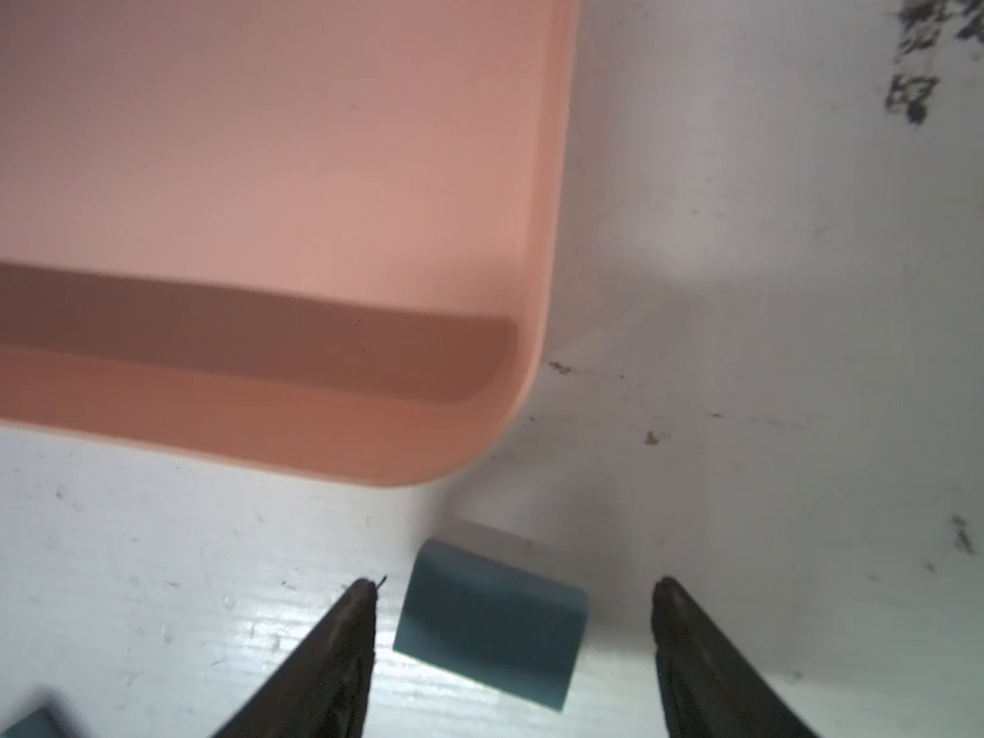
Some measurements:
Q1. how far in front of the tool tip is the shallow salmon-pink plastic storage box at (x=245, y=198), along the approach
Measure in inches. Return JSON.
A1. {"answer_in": 2.2}

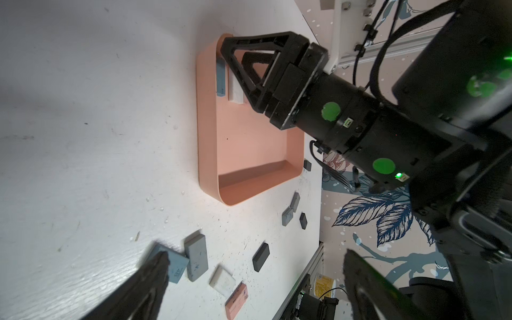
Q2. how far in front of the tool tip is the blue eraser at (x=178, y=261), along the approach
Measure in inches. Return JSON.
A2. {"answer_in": 2.5}

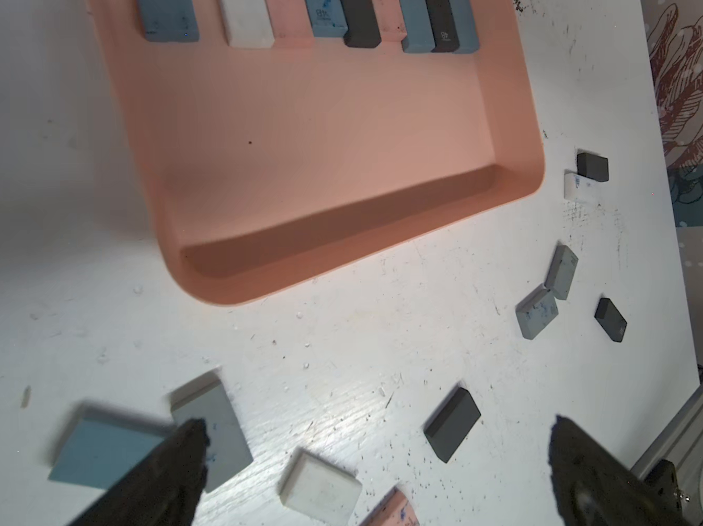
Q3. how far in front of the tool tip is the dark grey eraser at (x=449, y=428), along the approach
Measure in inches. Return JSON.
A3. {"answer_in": 4.2}

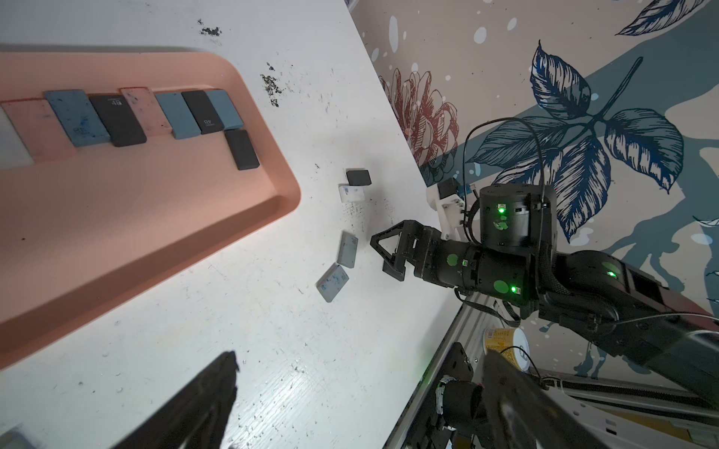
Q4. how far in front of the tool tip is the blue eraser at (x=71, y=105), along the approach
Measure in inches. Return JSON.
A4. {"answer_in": 6.8}

